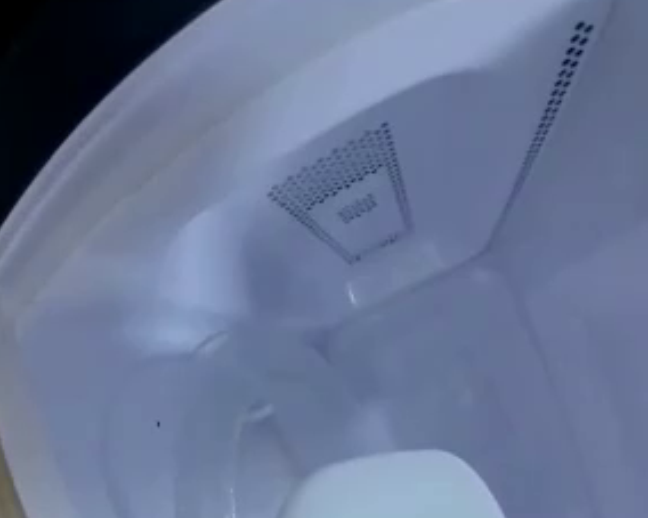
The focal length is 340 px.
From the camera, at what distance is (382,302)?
295 millimetres

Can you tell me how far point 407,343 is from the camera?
11.25 inches

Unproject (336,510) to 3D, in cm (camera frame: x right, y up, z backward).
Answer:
(0.2, -5.3, -6.1)

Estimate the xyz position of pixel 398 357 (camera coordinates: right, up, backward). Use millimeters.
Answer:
(64, -83, -285)

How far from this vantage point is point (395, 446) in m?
0.263

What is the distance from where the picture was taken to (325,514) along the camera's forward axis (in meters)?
0.060

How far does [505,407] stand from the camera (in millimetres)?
245

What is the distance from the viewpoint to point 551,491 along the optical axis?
8.12 inches

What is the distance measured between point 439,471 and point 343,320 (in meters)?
0.225

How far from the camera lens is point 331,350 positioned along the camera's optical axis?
289 millimetres

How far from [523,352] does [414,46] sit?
0.264 m

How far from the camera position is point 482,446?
24.1 centimetres

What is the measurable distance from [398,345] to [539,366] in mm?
122

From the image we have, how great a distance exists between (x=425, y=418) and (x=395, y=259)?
5.55 inches

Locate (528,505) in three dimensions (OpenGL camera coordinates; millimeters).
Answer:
(175, -198, -210)

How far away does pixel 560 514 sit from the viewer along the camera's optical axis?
19.6 cm

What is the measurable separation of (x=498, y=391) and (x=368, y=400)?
0.372 ft
